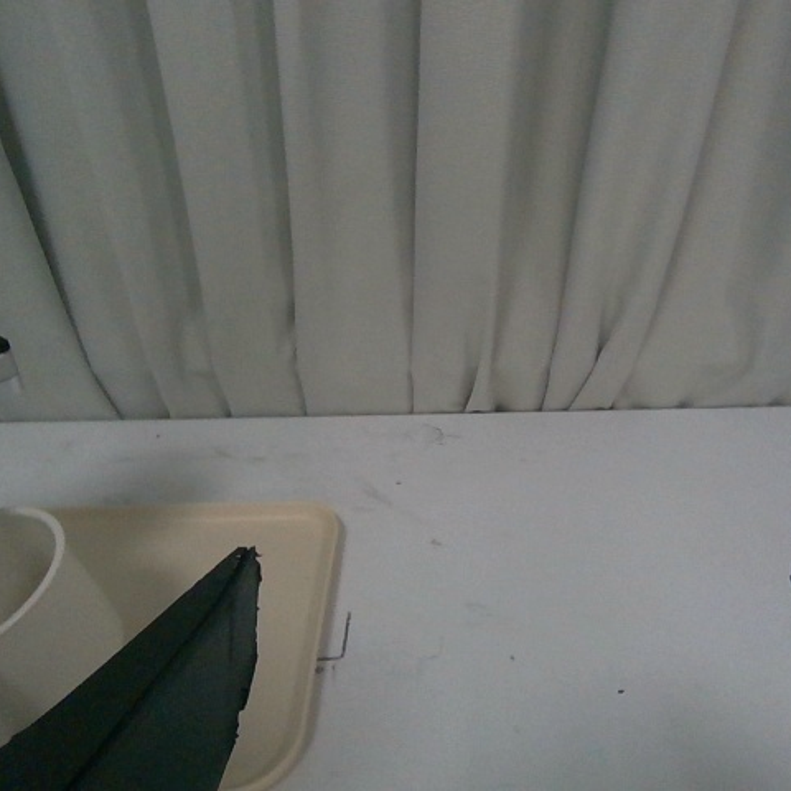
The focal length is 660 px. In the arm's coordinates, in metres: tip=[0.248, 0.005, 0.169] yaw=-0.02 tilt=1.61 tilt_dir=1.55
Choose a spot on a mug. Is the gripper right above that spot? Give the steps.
Mug: at (35, 622)
Spot straight below the gripper: below the picture
Gap right in the picture ≈ -0.188 m
Gap up in the picture ≈ 0.124 m
Picture right, in the arm's axes = (cos(yaw), sin(yaw)) = (cos(-0.02), sin(-0.02)) = (1.000, -0.020)
Picture up, in the arm's axes = (-sin(yaw), cos(yaw)) = (0.020, 1.000)
Move = gap right × picture right + gap up × picture up = -0.188 × (1.000, -0.020) + 0.124 × (0.020, 1.000) = (-0.186, 0.128) m
Target = tip + move = (0.248, 0.005) + (-0.186, 0.128) = (0.062, 0.133) m
Length of the move = √((-0.186)² + 0.128²) = 0.226 m
Lined up (within 0.02 m)? 0.226 ≥ 0.02, so no
